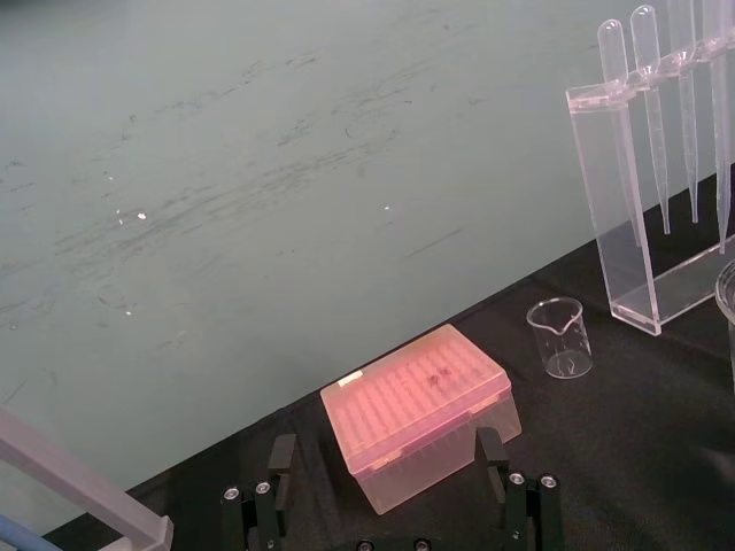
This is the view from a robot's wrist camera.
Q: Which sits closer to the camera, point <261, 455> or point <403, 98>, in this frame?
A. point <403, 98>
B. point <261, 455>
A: B.
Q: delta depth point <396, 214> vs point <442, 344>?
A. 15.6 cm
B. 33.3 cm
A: B.
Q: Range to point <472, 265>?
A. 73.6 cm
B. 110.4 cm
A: A.
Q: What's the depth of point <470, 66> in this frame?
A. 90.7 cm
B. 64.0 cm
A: B.
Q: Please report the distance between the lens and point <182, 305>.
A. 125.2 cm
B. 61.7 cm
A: B.
